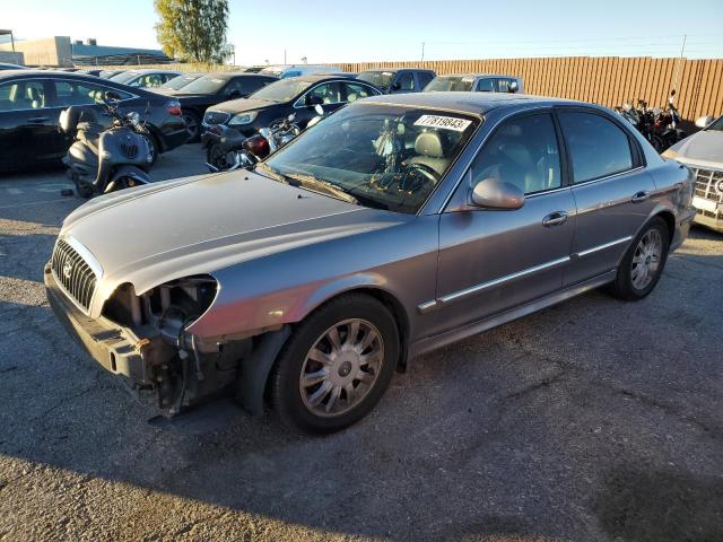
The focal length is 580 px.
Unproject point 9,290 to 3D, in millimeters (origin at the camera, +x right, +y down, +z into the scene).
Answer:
(-2774, 156, 4566)

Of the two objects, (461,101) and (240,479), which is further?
(461,101)

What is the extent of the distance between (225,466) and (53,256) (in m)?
1.65

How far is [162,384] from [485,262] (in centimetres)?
189

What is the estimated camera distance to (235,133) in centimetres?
904

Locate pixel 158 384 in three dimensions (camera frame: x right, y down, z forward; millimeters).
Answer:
(-904, 506, 2584)

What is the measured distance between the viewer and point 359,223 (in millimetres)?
2990

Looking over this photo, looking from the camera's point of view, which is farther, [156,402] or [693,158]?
[693,158]

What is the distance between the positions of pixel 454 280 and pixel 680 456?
57.2 inches

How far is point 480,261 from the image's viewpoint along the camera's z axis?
3.37 metres

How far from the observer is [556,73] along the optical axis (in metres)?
19.5

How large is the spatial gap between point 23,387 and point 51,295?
23.0 inches

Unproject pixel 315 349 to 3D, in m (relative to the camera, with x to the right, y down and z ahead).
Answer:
(-0.22, 0.38, 2.81)

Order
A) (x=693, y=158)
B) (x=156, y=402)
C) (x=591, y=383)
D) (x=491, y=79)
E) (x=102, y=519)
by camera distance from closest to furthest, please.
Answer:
(x=102, y=519)
(x=156, y=402)
(x=591, y=383)
(x=693, y=158)
(x=491, y=79)

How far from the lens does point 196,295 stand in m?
2.57

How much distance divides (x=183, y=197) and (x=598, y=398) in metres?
2.77

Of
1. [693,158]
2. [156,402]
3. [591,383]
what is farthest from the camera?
[693,158]

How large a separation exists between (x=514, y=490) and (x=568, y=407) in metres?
0.89

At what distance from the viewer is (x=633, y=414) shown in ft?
10.9

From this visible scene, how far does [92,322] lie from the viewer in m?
2.74

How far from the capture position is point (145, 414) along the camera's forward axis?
3086 mm

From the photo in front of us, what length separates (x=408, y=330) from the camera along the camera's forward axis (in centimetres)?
316

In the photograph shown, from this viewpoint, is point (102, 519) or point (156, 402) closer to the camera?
point (102, 519)
